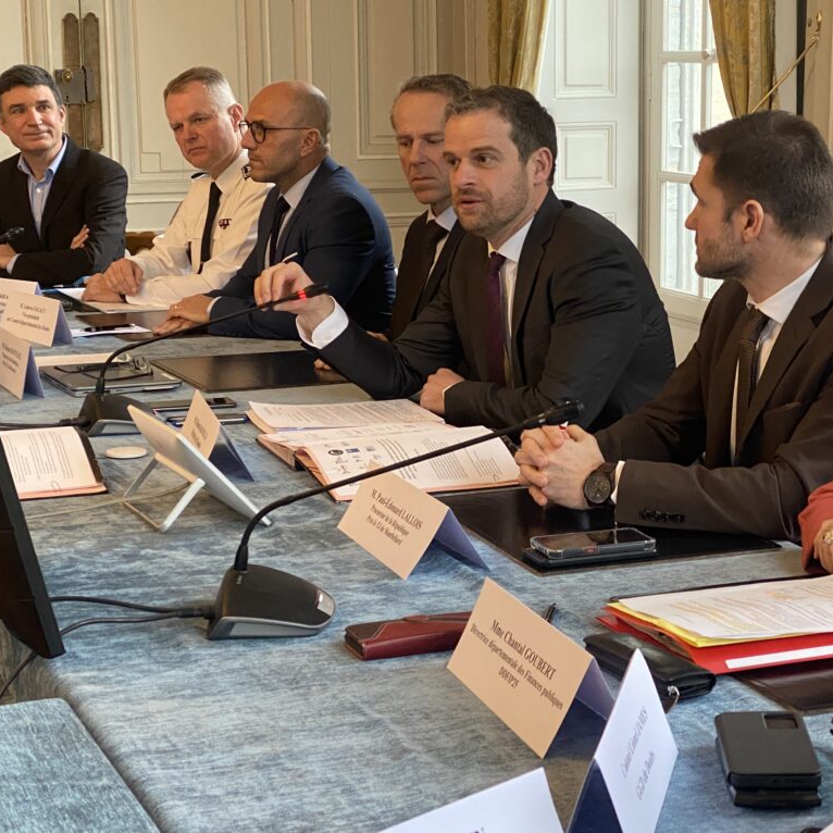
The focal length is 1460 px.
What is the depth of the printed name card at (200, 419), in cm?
222.9
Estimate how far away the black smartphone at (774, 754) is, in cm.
121.7
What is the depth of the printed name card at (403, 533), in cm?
185.9
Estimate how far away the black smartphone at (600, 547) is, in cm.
191.7
